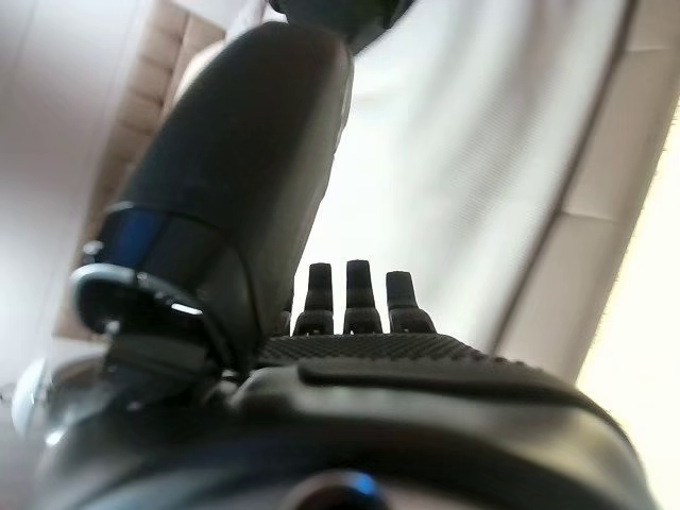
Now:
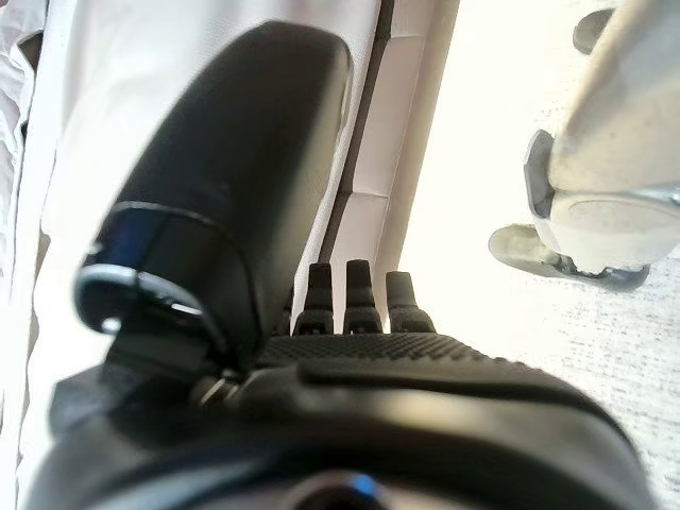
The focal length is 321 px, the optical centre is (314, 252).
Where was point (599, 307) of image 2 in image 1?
out of view
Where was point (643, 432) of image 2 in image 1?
out of view
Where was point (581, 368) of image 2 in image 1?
out of view
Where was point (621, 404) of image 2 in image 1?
out of view
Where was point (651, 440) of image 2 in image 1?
out of view
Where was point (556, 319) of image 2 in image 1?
out of view
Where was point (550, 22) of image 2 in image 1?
out of view
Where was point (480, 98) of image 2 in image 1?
out of view
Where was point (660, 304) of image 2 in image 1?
out of view
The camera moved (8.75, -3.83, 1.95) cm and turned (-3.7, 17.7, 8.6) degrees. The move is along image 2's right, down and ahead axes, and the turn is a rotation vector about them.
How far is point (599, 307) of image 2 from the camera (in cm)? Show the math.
Same point in image 1: out of view, so can't triangulate
Depth ≈ 48.6 cm
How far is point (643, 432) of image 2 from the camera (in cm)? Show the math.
Same point in image 1: out of view, so can't triangulate
Depth ≈ 44.3 cm
